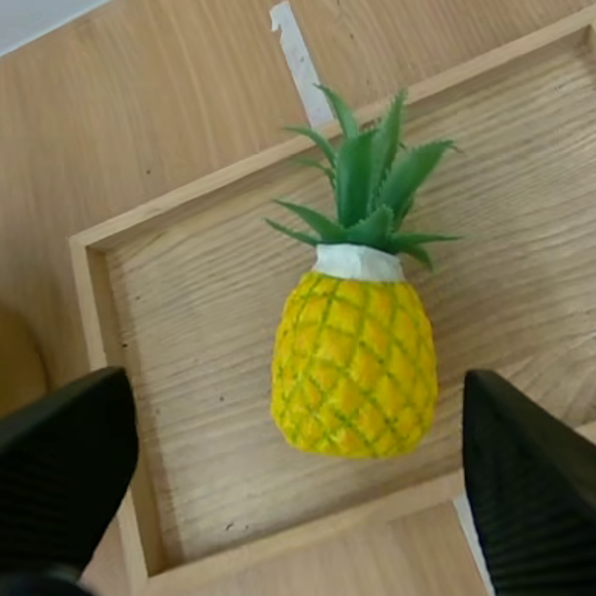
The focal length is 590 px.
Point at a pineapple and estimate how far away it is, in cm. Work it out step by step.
Pixel: (355, 385)
Endpoints: (347, 456), (366, 128)
Size in pixels = sqrt((366 - 347)^2 + (456 - 128)^2) = 329 px
Actual size: about 10.9 cm
Distance = focal length * actual size / size in pixels = 590 * 10.9 / 329 = 19.5 cm
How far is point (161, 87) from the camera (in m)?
0.319
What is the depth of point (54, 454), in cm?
8.8
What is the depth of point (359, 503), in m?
0.230
